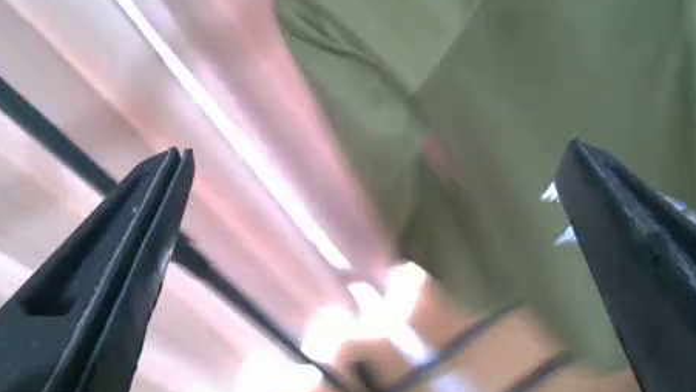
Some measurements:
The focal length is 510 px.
<question>Depth to the surface at [348, 358], please. Give it in centimeters. Roughly is fine.</question>
<answer>126</answer>
<question>I need to know which is nearer the camera, the surface at [48, 216] or the surface at [381, 334].</question>
<answer>surface at [48, 216]</answer>
<question>How far off is the surface at [229, 391] from whoever took this picture (centimeters)? Roughly is fine.</question>
<answer>127</answer>
<question>Estimate the camera's range to the surface at [286, 107]. Give it in centimeters. Roughly is fine.</question>
<answer>87</answer>
<question>Which one is farther, camera-wise: the surface at [5, 3] or the surface at [14, 278]?</question>
<answer>surface at [14, 278]</answer>
<question>In the actual world, the surface at [348, 358] is how far from the surface at [5, 3] (centimeters)? Roughly is fine.</question>
<answer>101</answer>
